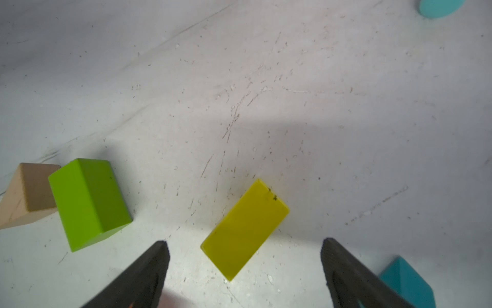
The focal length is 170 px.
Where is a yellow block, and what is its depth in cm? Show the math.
Position in the image: (245, 229)
Edge pixels: (226, 214), (261, 244)
Span in the image = sqrt((261 - 226)**2 + (244 - 214)**2) = 46 px
True span ~ 3.0 cm
Depth = focal length * true span / span in the image = 170 * 3.0 / 46 = 11.1 cm
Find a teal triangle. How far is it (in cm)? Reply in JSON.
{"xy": [407, 282], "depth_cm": 11.5}
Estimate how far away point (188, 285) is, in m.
0.143
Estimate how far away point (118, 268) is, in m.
0.152
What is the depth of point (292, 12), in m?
0.163
